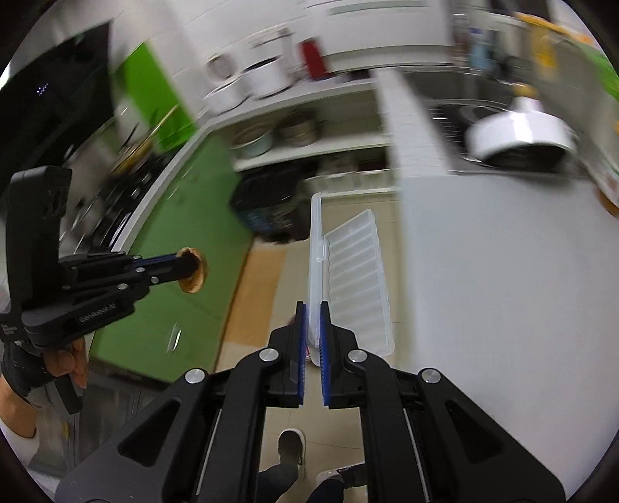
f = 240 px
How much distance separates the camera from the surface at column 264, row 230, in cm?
143.7 cm
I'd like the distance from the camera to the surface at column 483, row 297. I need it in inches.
8.3 in
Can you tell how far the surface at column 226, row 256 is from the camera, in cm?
130.4 cm
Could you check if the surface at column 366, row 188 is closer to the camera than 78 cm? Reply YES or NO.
NO
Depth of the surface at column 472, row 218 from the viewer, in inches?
10.5 in
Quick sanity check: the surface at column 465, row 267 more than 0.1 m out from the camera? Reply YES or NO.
YES
